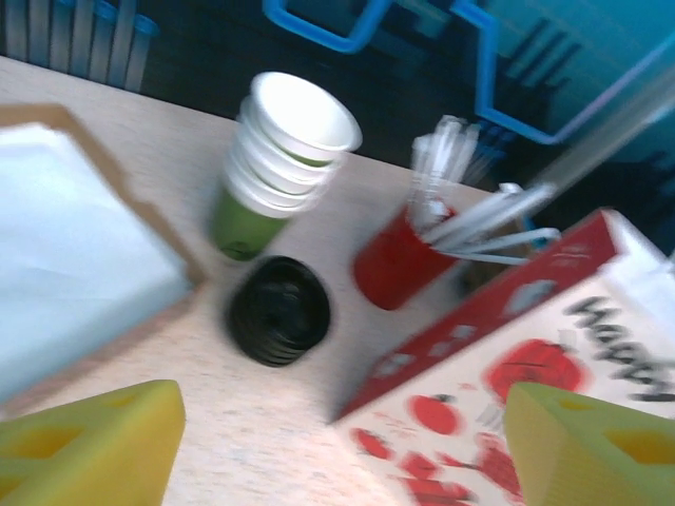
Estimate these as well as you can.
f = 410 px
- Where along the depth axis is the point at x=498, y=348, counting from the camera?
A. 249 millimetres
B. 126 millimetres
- A.
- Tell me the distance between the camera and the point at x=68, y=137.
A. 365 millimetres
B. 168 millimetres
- A.
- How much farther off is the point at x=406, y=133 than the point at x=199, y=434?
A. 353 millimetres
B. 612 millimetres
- A.
